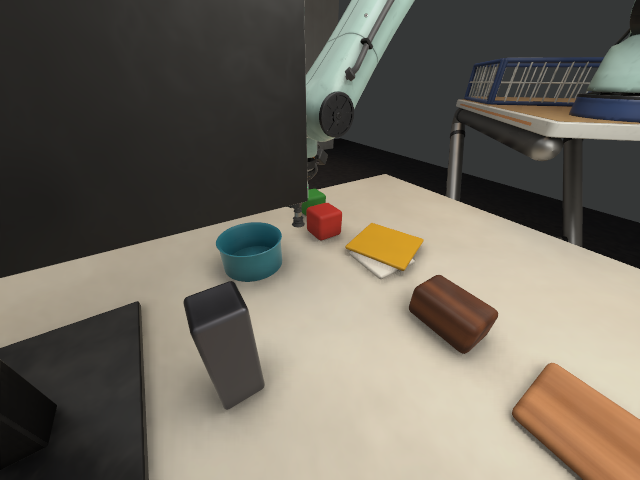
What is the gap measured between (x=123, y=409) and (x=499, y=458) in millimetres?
360

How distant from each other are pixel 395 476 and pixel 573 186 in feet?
3.906

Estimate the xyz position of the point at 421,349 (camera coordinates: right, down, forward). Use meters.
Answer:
(0.130, 0.140, 0.311)

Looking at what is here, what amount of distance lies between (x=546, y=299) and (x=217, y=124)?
0.514 m

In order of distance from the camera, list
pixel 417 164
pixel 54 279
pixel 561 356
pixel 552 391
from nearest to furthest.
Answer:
1. pixel 552 391
2. pixel 561 356
3. pixel 54 279
4. pixel 417 164

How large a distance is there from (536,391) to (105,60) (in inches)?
17.76

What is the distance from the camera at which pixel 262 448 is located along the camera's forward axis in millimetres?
226

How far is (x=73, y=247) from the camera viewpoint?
165 millimetres

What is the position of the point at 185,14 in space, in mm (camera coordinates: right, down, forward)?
(-79, -132, 143)

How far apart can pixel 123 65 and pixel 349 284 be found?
1.184 feet

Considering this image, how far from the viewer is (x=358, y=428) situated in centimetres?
24.0

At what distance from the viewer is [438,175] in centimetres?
321.9

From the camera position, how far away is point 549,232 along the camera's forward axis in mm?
2011

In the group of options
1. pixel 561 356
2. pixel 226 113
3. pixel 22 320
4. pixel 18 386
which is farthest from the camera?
pixel 22 320

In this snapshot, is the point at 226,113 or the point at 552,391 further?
the point at 552,391

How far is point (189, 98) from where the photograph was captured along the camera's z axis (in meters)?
0.162

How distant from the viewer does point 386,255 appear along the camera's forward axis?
0.449 metres

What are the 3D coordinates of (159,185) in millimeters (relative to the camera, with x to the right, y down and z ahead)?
(-116, -39, 176)

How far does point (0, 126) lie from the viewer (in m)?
0.125

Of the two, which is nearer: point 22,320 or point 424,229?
point 22,320

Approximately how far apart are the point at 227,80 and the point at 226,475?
317mm

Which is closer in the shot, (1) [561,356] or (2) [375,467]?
(2) [375,467]

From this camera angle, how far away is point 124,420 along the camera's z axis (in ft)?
0.764
